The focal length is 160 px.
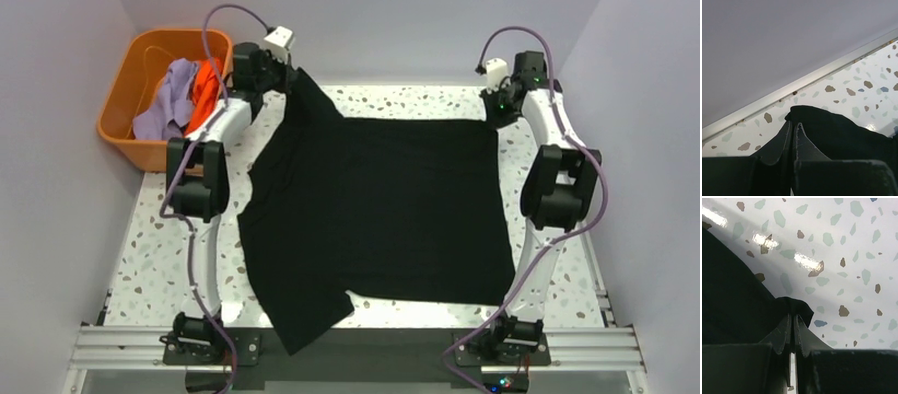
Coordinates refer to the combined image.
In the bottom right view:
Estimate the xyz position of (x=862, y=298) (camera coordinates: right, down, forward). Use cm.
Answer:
(9.1, 0.4, 23.7)

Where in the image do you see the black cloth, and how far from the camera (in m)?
(709, 300), 0.200 m

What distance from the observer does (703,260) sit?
0.192 metres

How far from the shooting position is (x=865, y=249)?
0.720ft

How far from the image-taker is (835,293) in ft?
0.757

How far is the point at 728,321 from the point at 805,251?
5.33 inches

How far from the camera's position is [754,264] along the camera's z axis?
0.209 metres

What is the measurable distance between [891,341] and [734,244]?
0.276m

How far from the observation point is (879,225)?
21.4 centimetres

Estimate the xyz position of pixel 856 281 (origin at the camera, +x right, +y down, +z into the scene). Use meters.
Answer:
(0.080, -0.020, 0.230)

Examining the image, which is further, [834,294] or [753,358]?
[834,294]

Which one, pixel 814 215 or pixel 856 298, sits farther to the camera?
pixel 856 298

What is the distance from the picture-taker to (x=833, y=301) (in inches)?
9.20

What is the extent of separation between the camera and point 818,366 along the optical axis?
0.104 feet

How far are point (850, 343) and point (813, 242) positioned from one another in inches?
6.44

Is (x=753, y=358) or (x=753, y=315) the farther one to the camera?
(x=753, y=315)

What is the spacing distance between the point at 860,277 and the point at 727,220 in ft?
0.620

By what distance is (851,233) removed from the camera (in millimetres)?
212
